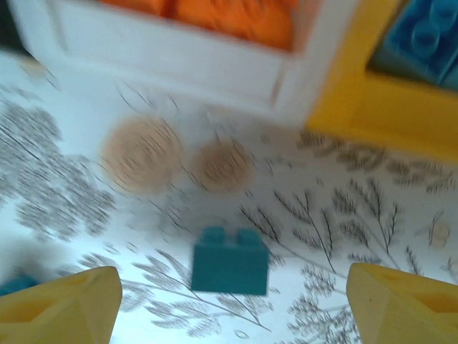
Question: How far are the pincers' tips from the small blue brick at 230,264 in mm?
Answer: 19 millimetres

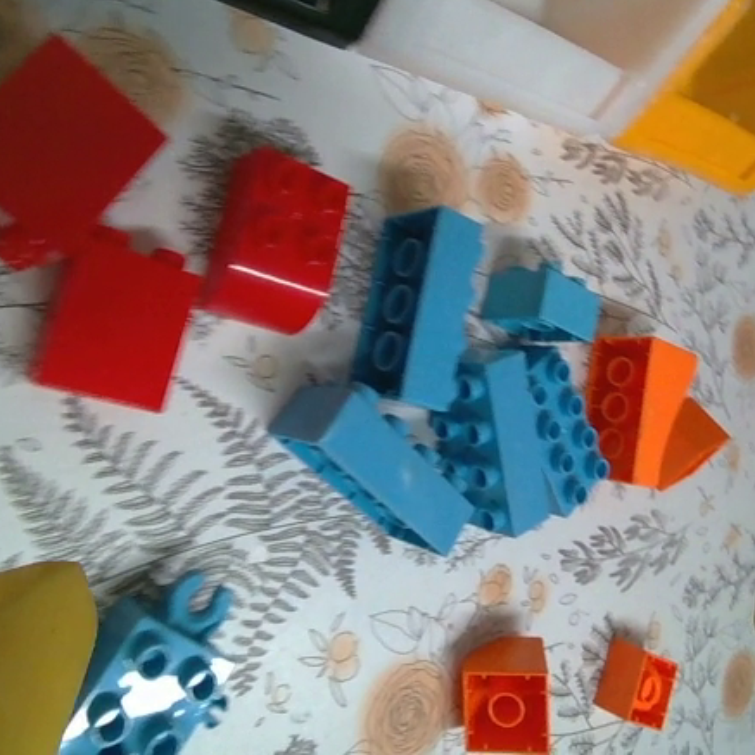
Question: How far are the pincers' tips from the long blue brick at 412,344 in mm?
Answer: 117 millimetres

